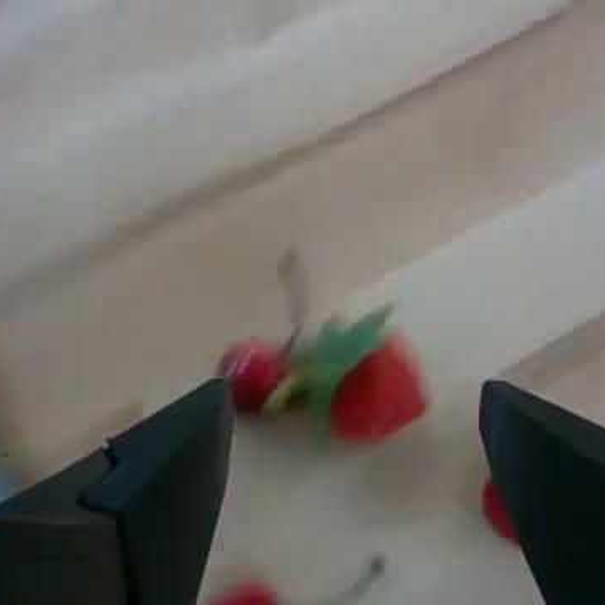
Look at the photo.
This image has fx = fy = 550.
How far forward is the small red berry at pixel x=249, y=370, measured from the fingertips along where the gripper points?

Around 3.6 centimeters to go.

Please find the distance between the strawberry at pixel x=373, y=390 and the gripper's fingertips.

That's about 3.3 centimeters.

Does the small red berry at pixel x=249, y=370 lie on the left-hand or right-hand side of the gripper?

The answer is left.

